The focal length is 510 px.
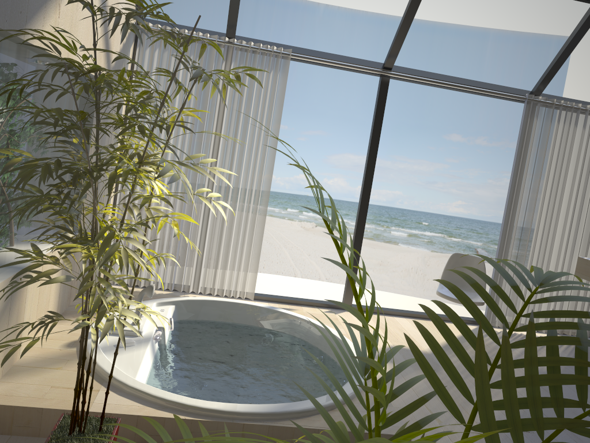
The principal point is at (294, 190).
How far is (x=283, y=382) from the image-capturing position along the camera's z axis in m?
2.85

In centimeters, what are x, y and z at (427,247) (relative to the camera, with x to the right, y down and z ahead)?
(384, 163, 1474)

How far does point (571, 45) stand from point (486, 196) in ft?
35.6

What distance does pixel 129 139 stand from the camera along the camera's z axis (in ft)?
5.85

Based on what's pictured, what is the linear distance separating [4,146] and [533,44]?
581 inches

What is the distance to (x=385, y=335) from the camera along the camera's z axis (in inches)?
30.7

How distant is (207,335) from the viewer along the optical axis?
3357mm

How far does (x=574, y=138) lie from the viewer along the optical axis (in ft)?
14.7

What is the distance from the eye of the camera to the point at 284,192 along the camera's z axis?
48.3ft

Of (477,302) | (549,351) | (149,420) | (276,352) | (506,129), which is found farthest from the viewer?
(506,129)

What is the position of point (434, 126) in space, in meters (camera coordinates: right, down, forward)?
(3.96, -1.84, 14.53)

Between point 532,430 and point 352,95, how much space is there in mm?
14299

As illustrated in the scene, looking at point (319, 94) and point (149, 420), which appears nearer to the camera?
point (149, 420)

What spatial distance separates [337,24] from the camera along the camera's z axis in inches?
568

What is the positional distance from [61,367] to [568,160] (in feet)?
13.9

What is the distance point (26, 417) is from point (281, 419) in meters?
1.04

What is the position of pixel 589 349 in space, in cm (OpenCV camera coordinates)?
(257, 138, 446)

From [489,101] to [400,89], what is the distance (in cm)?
248

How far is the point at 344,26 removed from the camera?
14436 mm

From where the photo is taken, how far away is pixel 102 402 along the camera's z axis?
216 cm

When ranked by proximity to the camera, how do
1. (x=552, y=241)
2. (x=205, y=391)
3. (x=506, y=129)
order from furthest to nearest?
(x=506, y=129) > (x=552, y=241) > (x=205, y=391)

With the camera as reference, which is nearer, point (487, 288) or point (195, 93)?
point (195, 93)

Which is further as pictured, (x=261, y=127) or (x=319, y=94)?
(x=319, y=94)
